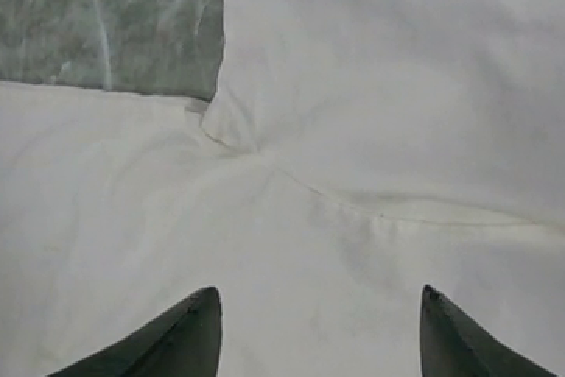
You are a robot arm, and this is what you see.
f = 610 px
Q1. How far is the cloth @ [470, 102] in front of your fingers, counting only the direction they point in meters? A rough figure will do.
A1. 0.10 m or so.

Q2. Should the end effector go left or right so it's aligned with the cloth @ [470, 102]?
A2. The cloth @ [470, 102]? right.

